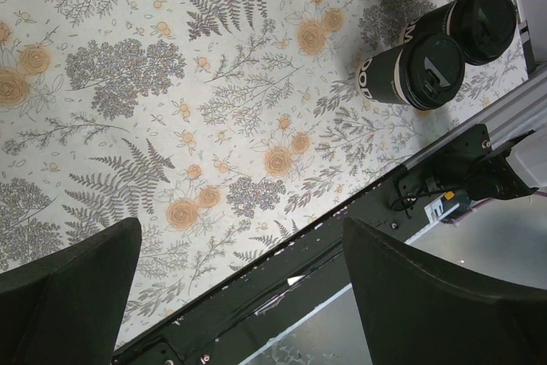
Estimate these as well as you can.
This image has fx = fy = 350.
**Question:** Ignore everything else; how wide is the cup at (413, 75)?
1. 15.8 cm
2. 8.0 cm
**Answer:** 2

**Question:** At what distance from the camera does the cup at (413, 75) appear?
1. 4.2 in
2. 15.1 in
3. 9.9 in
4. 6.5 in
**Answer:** 2

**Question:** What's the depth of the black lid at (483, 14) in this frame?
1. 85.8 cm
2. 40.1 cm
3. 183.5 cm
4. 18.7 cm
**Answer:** 2

